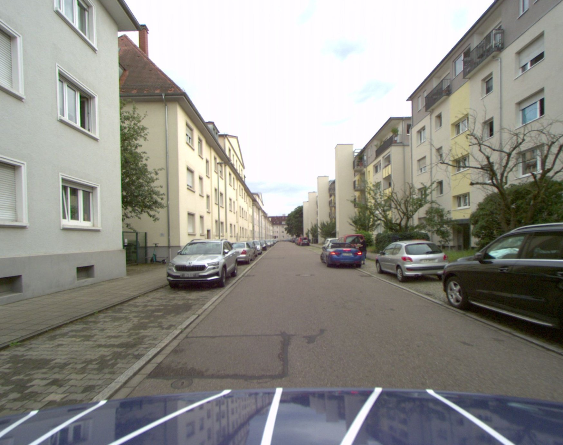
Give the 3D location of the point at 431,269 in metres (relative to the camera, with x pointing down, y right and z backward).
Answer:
(1.61, 5.04, -9.78)

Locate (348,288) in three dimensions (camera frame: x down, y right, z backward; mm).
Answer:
(2273, 2279, -9956)

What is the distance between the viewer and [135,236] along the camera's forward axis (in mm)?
18025

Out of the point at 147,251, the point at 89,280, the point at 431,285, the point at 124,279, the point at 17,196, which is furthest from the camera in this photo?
the point at 147,251

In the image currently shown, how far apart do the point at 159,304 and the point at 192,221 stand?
13.9 m

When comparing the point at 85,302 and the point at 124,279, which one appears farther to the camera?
the point at 124,279

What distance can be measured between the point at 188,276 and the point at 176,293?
3.33 feet

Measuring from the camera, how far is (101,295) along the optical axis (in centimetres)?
833

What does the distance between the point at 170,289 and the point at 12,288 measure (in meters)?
3.79

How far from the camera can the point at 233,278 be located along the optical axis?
39.5 feet

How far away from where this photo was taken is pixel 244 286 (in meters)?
10.3

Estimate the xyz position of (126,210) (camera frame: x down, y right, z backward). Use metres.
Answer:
(-0.57, -8.03, -15.20)

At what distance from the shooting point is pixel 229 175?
34.7 meters

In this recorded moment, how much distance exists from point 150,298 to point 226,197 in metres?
25.2

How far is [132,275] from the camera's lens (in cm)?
1303

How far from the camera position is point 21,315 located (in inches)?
241

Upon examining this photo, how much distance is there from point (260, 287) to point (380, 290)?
4068mm

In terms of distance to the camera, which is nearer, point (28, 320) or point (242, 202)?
point (28, 320)

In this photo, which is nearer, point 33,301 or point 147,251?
point 33,301

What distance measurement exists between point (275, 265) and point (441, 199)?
15.4 metres

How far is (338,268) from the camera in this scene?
48.5ft

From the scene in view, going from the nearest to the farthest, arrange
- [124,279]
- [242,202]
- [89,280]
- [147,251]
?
[89,280], [124,279], [147,251], [242,202]

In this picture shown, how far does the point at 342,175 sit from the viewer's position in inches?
1855
